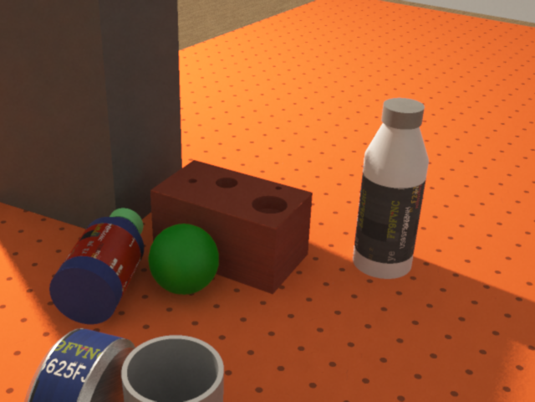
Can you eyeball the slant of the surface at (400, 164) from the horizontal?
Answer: Around 68 deg
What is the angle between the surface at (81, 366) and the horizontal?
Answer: Around 13 deg
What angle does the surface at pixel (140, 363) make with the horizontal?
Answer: Around 90 deg
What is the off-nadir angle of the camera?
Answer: Around 60 deg
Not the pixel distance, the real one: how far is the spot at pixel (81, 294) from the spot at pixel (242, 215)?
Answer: Around 133 mm
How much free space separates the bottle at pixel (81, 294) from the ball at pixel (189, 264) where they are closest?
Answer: Around 9 mm
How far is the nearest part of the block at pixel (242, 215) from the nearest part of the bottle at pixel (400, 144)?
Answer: Around 38 mm
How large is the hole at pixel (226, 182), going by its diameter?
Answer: Around 19 mm
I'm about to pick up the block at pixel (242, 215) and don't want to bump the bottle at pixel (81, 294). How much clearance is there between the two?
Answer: Around 7 mm
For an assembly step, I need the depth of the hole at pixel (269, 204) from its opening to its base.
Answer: Around 12 mm
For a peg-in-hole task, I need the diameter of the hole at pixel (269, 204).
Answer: Around 28 mm
